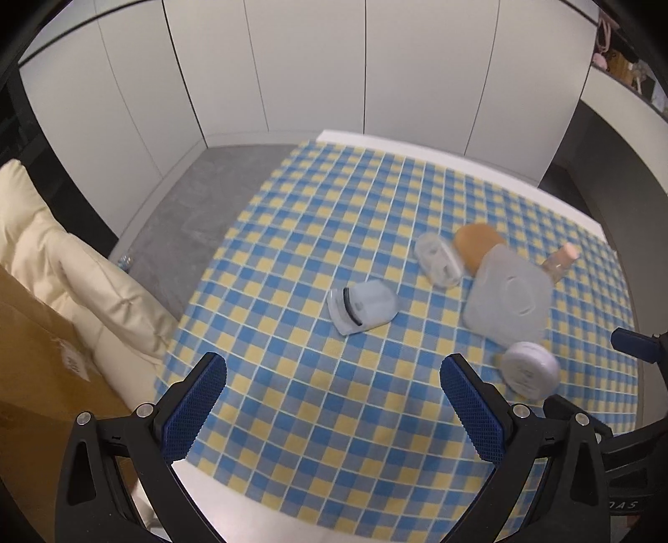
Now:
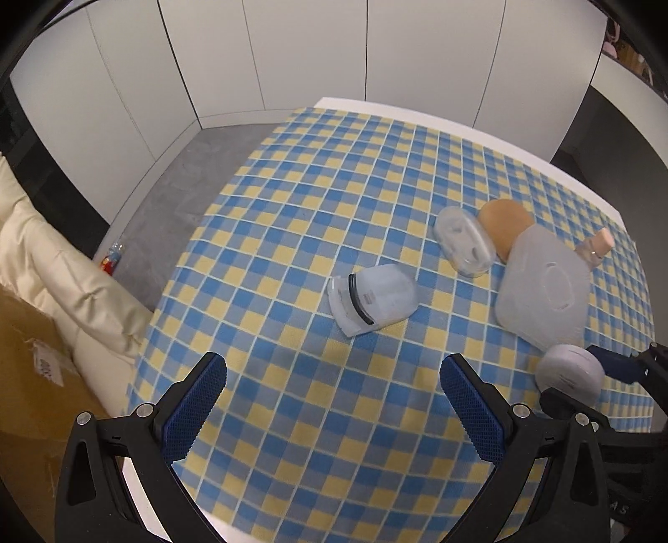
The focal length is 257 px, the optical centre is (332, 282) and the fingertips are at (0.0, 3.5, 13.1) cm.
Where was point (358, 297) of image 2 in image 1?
[350, 305]
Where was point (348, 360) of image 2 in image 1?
[343, 354]
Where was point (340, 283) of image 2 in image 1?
[337, 294]
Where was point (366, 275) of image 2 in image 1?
[357, 288]
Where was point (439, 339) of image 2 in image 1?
[415, 339]
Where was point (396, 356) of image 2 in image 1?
[380, 351]
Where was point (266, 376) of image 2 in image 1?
[278, 366]
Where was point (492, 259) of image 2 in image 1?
[462, 274]
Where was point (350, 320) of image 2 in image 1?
[344, 322]
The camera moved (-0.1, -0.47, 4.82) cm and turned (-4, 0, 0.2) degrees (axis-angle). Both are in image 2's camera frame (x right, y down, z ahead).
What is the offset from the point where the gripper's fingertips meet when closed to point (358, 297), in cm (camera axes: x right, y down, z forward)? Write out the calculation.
Match in image 1: (350, 305)
Lens distortion: small
With the camera's turn undone = (350, 305) rotated by (4, 0, -0.2) degrees = (350, 287)
Parallax in y = 287 − 297 = -10 px
Pixels from centre = 287 − 282 = 5 px
Depth = (focal length × move down − pixels from centre × move ahead) / parallax = (257 × (-0.47) − 5 × 4.82) / (-10) = (-120.79 − 24.1) / (-10) = -144.89 / (-10) = 14.5 cm
Right of the camera = (x − centre x) × depth / focal length = (358 − 332) × 14.5 / 257 = 1.5 cm
Down from the camera = (y − centre y) × depth / focal length = (297 − 282) × 14.5 / 257 = 0.8 cm
Offset = (right, down, depth) − fingertips = (1.5, 0.8, 14.5) − (0.0, 3.5, 13.1) = (1.5, -2.7, 1.4) cm
Is that point where the fingertips would close? no
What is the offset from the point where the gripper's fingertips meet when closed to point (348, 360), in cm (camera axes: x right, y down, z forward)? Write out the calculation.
Match in image 1: (343, 354)
Lens distortion: small
With the camera's turn undone = (343, 354) rotated by (4, 0, -0.2) degrees = (343, 335)
Parallax in y = 335 − 360 = -25 px
Pixels from centre = 335 − 282 = 53 px
Depth = (focal length × move down − pixels from centre × move ahead) / parallax = (257 × (-0.47) − 53 × 4.82) / (-25) = (-120.79 − 255.46) / (-25) = -376.25 / (-25) = 15.1 cm
Right of the camera ≈ 1.0 cm
Down from the camera ≈ 4.8 cm
Offset = (right, down, depth) − fingertips = (1.0, 4.8, 15.1) − (0.0, 3.5, 13.1) = (1.0, 1.3, 2.0) cm
Is that point where the fingertips would close? no
